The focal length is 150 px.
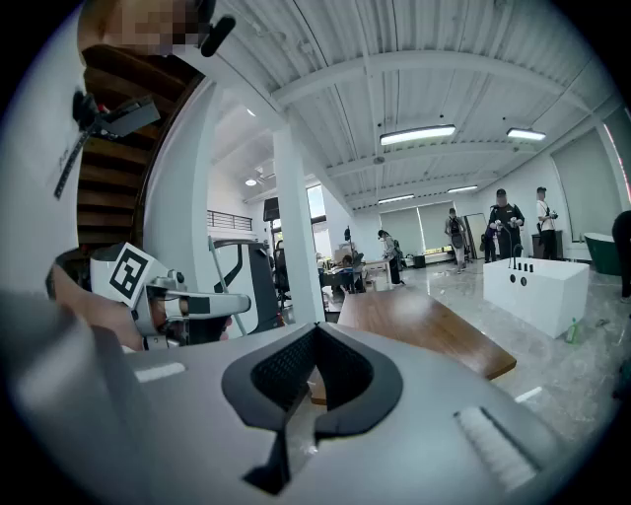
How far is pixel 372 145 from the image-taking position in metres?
2.297

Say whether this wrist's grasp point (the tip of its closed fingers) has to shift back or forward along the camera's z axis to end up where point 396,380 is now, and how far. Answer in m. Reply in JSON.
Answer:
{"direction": "back", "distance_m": 0.057}

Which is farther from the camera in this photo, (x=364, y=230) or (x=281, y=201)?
(x=364, y=230)

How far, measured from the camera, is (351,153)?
99.35 inches

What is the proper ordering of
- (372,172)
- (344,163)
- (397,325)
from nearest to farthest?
(397,325) < (344,163) < (372,172)

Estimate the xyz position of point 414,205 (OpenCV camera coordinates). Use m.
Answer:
(3.283, -1.494, 4.387)

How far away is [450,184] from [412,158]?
2.512 meters

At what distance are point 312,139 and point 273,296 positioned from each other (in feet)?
7.505

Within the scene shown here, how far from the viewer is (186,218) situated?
705 mm

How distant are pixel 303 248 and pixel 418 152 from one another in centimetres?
285.9

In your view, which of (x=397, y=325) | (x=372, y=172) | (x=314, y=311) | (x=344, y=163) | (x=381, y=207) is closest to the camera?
(x=397, y=325)

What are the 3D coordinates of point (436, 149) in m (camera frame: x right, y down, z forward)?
(2.257, -1.905, 2.044)

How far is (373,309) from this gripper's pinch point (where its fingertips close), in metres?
0.877

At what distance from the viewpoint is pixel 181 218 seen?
2.359 feet

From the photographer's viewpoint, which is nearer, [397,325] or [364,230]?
[397,325]

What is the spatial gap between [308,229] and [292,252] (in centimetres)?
27.8

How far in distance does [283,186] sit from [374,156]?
220.7cm

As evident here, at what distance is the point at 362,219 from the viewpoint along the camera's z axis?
5305 mm

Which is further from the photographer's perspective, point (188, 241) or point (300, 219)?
point (300, 219)

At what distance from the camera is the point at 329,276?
185.2 cm

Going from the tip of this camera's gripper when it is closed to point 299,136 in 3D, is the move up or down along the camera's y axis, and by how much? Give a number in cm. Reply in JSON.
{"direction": "up", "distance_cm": 147.5}

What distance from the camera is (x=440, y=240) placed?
13.771 feet

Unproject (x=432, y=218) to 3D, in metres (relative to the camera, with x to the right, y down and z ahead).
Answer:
(3.916, -1.072, 4.269)

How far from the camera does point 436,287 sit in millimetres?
2769

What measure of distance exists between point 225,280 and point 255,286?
0.971 ft

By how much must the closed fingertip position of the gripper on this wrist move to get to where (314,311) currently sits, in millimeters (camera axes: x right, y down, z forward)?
(-20, 520, 1230)

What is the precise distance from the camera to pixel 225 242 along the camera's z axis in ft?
3.706
